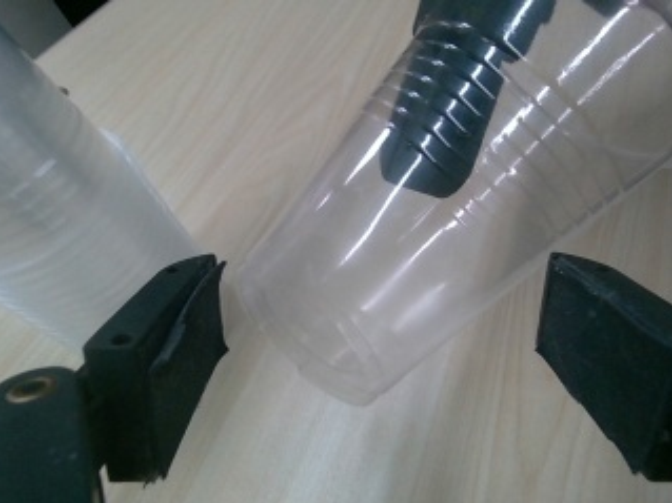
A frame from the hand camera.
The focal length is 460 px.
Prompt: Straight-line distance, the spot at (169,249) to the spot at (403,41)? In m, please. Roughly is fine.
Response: 0.26 m

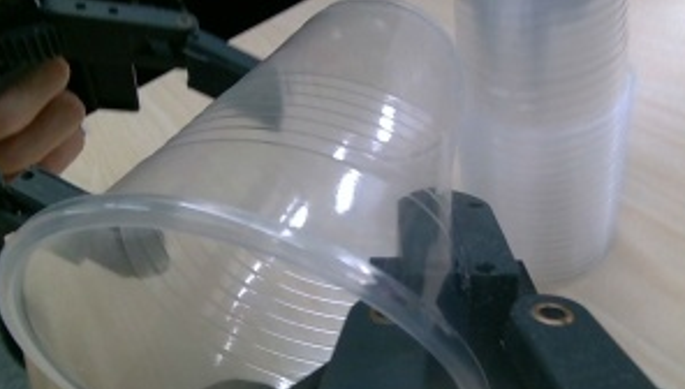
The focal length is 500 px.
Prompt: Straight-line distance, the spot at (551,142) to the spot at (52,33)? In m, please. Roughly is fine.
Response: 0.18 m

